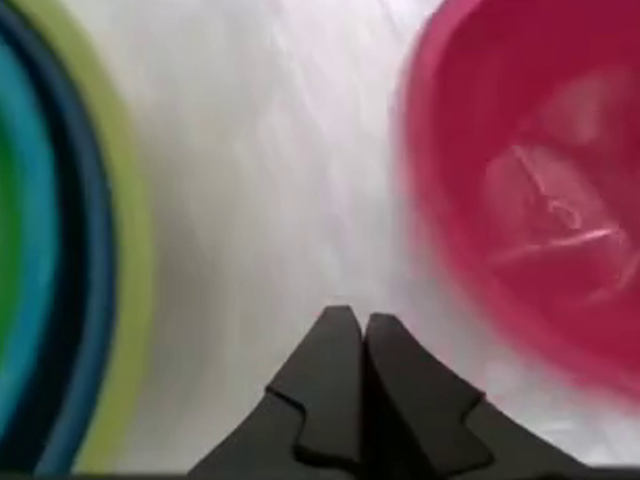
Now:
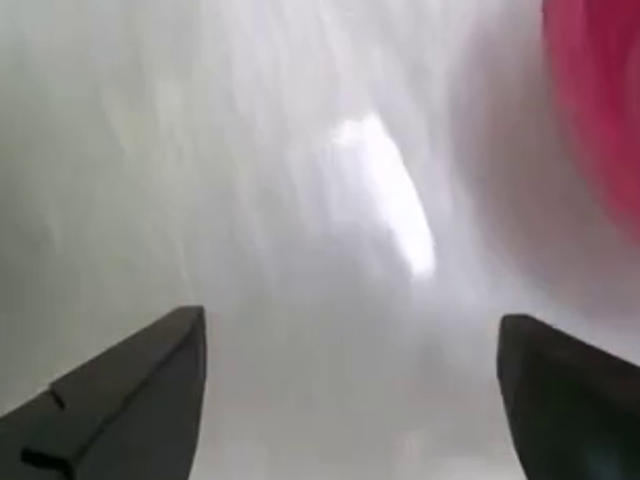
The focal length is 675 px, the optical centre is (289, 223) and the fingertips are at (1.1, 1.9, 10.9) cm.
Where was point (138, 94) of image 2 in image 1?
[227, 145]
